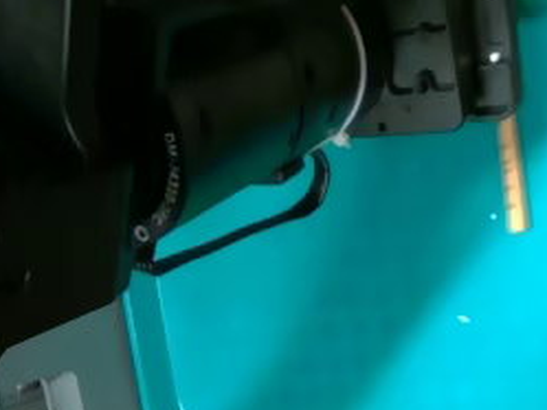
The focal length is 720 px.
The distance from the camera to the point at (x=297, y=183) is 38.1 centimetres.
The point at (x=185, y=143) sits 16.7 centimetres from the camera.
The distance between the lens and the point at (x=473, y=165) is 32.1 centimetres.
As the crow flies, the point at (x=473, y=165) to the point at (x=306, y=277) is 11.1 centimetres.
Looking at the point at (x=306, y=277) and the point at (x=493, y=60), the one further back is the point at (x=306, y=277).
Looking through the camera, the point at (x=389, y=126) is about 25.3 centimetres away.
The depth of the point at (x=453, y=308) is 33.0 centimetres.
